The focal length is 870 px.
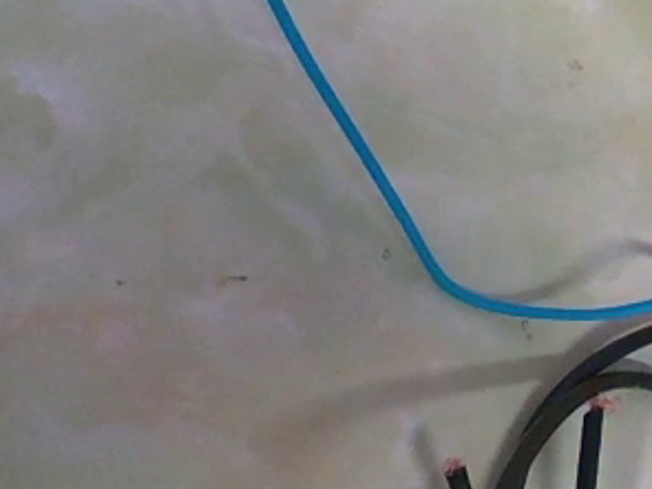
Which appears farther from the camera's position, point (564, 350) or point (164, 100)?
point (564, 350)

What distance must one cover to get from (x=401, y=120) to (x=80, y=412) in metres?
0.063

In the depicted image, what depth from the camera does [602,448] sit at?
147 mm

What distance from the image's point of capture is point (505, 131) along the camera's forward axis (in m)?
0.144

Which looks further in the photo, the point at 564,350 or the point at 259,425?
the point at 564,350

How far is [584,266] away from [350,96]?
2.04 inches

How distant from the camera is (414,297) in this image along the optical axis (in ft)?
0.437

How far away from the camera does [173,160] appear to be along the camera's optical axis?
11.9cm

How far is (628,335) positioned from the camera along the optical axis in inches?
5.90

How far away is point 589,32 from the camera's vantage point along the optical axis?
15.4 centimetres

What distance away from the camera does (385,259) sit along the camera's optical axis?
5.19 inches

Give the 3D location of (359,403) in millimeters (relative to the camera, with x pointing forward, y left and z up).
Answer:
(128, -5, -24)

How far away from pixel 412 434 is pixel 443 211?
3.5 cm

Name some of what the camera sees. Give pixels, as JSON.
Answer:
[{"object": "blue cable", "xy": [429, 248]}]

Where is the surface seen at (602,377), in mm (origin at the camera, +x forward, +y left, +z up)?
(145, -48, -23)

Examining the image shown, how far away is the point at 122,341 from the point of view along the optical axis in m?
0.114

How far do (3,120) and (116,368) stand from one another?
3.3 cm
